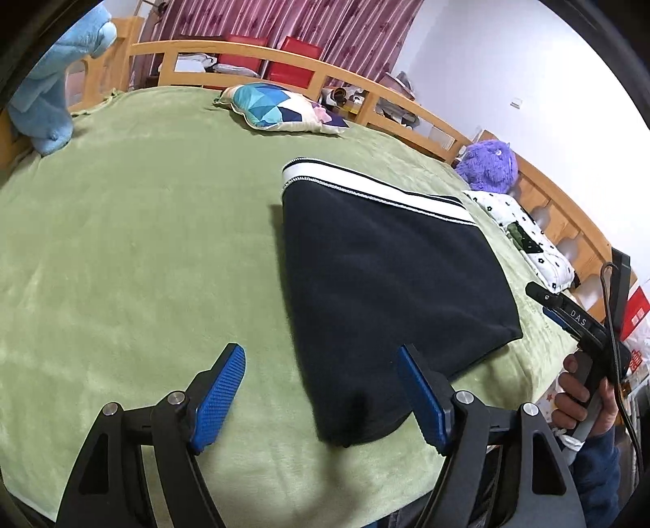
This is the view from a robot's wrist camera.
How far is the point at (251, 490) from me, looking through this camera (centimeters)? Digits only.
11.1
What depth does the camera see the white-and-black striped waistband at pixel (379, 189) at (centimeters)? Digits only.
29.6
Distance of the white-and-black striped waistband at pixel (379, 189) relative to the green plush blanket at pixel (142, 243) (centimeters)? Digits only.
28.1
